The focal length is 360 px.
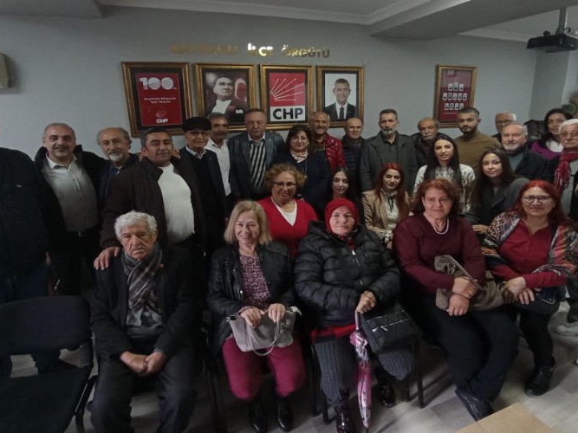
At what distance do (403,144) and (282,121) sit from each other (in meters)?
1.48

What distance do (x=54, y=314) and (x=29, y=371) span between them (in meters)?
1.12

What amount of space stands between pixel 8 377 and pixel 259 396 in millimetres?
1253

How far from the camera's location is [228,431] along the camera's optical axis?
206 centimetres

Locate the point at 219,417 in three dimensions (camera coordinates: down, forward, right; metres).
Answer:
(1.10, 2.01, -0.38)

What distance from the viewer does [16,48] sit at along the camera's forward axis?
332cm

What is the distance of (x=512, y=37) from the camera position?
5.48 meters

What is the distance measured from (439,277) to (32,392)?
210 cm

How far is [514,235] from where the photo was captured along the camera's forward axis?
2.20 meters

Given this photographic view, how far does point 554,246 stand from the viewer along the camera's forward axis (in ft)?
6.85

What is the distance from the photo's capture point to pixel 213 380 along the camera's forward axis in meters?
1.95

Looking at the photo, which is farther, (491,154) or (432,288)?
(491,154)

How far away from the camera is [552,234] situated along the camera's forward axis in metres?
2.11

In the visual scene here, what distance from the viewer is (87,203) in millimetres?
2733

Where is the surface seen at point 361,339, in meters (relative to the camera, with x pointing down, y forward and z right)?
(0.66, 1.94, 0.40)

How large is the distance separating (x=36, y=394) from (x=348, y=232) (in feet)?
5.56

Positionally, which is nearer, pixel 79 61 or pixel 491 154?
pixel 491 154

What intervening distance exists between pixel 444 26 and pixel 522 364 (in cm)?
344

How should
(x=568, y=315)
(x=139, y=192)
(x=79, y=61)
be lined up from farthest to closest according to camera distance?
(x=79, y=61), (x=568, y=315), (x=139, y=192)

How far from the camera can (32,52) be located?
337 cm

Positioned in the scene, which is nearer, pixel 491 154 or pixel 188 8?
pixel 491 154

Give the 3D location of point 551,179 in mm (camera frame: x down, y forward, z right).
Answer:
(-289, 2732, 2065)

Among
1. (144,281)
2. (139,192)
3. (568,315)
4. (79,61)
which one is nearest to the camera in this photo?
(144,281)
